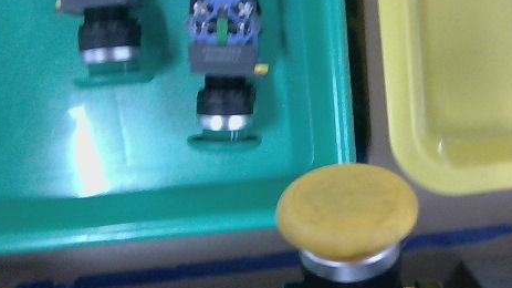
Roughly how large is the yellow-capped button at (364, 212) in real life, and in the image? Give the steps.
Actual size ≈ 3.9 cm
Edges: (277, 212), (417, 212)
Apparent size = 417 − 277 = 140 px
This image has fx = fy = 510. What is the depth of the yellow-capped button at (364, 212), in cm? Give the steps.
Depth = focal length × actual size ÷ apparent size = 510 × 3.9 ÷ 140 = 14.2 cm
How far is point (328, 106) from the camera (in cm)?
29.8
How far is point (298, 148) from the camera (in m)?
0.33
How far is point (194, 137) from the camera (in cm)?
30.8
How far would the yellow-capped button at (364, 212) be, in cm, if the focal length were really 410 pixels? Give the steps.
Depth = focal length × actual size ÷ apparent size = 410 × 3.9 ÷ 140 = 11.4 cm
